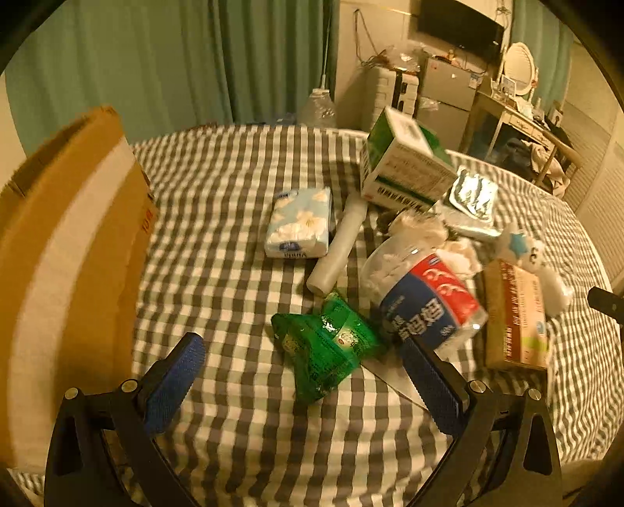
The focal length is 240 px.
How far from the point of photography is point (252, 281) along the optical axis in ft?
0.627

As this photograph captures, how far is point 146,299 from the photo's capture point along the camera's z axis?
7.05 inches

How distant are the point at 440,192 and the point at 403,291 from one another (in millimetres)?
126

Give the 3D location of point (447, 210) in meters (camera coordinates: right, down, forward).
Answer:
(0.158, -0.061, 0.224)

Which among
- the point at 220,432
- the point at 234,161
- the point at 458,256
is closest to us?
the point at 220,432

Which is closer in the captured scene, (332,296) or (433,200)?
(332,296)

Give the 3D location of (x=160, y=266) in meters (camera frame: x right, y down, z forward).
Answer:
(-0.135, 0.000, 0.198)

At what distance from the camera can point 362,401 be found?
0.445ft

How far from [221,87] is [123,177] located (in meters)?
1.812

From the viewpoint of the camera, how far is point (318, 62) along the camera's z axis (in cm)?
122.9

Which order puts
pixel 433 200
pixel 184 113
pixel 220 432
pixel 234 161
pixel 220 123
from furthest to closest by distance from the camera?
pixel 220 123
pixel 184 113
pixel 234 161
pixel 433 200
pixel 220 432

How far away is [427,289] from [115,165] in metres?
0.243

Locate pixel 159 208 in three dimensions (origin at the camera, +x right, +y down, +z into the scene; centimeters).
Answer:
(-16.7, -6.8, 23.8)

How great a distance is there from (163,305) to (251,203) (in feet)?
0.432

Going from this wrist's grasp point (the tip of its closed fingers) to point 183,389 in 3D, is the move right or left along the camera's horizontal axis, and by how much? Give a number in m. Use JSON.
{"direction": "left", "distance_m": 0.047}

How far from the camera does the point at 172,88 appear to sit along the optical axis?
0.918 m

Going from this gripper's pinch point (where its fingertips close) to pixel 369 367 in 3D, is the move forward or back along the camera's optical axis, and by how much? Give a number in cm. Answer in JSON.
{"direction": "forward", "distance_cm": 2.0}

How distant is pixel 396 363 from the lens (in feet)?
0.496

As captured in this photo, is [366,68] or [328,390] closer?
[328,390]

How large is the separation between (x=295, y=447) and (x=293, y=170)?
268 millimetres

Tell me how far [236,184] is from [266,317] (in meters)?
0.157

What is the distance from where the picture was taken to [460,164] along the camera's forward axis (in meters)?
0.266

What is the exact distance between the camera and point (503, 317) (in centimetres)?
14.1

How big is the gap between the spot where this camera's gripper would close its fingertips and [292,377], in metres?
0.043

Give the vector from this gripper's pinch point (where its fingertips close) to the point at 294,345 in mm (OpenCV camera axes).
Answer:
(-5, 16, 18)

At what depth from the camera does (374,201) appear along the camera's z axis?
0.222m

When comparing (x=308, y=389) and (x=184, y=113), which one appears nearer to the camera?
(x=308, y=389)
